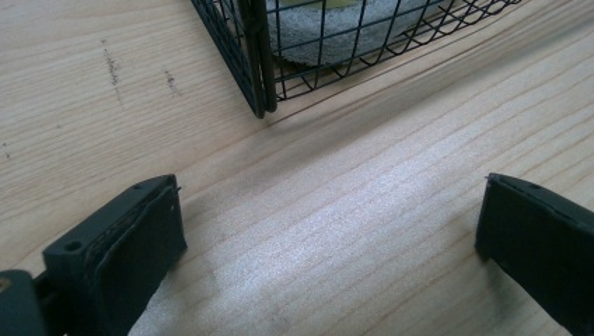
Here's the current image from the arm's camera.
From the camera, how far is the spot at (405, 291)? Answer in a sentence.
Seen from the camera, the spot at (405, 291) lies at a depth of 90 millimeters.
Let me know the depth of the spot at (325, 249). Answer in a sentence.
The distance from the camera to the spot at (325, 249) is 95 millimeters.
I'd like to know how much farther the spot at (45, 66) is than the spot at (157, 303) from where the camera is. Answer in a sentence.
With the spot at (157, 303) set to zero depth, the spot at (45, 66) sits at 41 millimeters.
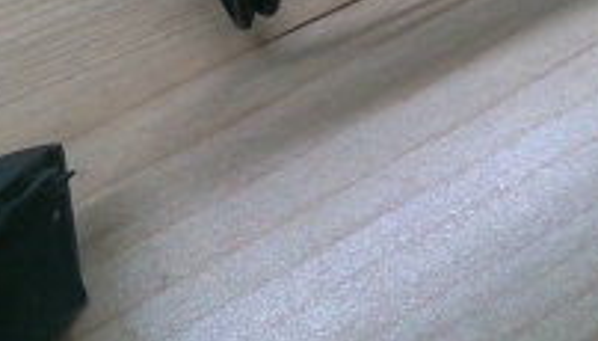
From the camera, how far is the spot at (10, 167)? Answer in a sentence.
Seen from the camera, the spot at (10, 167) lies at a depth of 75 millimeters.
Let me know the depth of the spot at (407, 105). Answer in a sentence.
The distance from the camera to the spot at (407, 105) is 109 millimeters.
